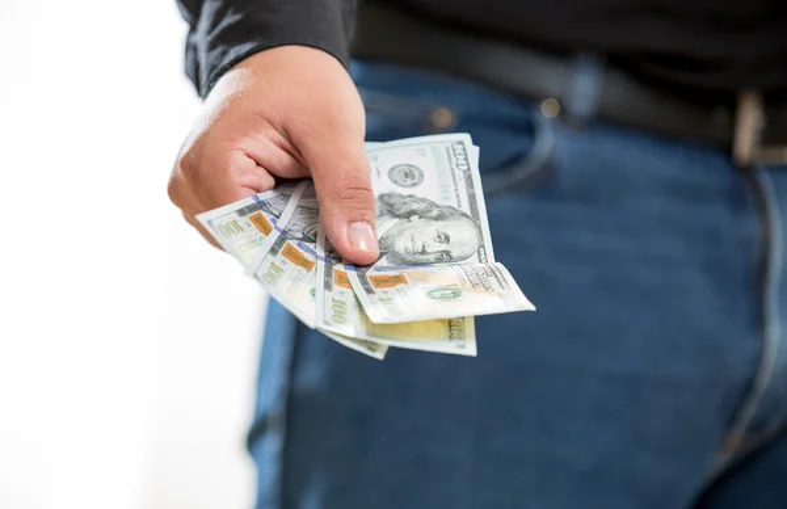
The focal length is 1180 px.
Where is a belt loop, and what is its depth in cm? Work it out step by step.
Location: (583, 89)
Edges: (575, 125), (590, 54)
Apparent size = sqrt((590 - 575)^2 + (125 - 54)^2) = 73 px
Actual size: about 4.5 cm
Distance from the camera = focal length * actual size / apparent size = 1180 * 4.5 / 73 = 72.7 cm
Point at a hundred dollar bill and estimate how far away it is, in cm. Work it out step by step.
Location: (432, 236)
Edges: (417, 138), (443, 318)
Apparent size = sqrt((443 - 417)^2 + (318 - 138)^2) = 182 px
Actual size: about 7.6 cm
Distance from the camera = focal length * actual size / apparent size = 1180 * 7.6 / 182 = 49.3 cm
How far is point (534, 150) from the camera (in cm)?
71.6
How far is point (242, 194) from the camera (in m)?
0.474
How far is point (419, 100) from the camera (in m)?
0.688
